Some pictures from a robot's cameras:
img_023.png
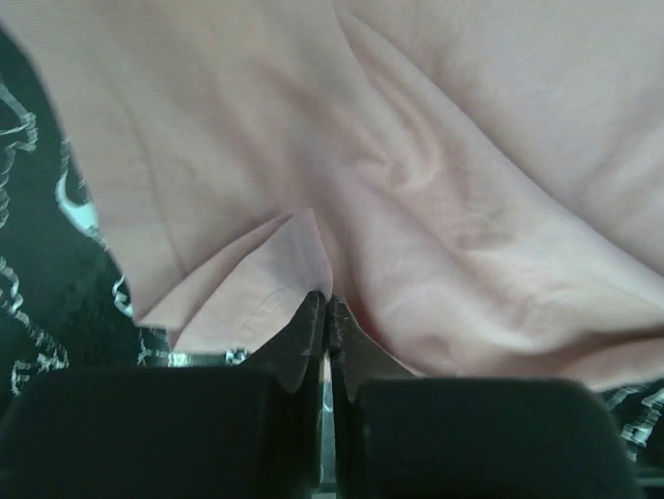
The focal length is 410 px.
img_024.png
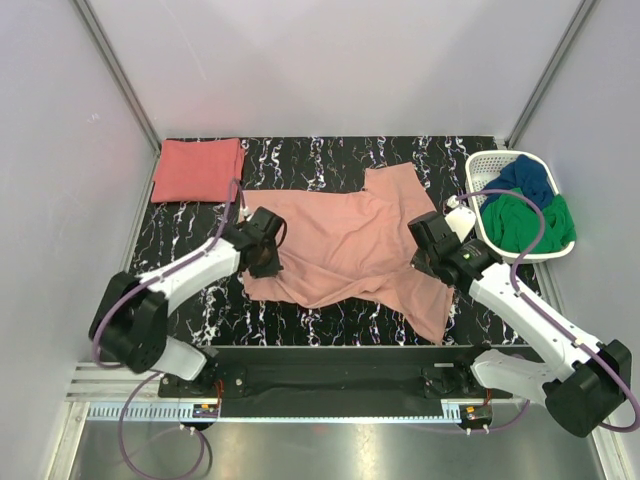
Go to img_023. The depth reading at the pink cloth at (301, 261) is 172 mm.
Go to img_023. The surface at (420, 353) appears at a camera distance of 204 mm.
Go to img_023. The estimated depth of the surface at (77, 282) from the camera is 177 mm.
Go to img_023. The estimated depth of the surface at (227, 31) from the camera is 141 mm.
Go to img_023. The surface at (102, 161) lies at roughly 156 mm from the camera.
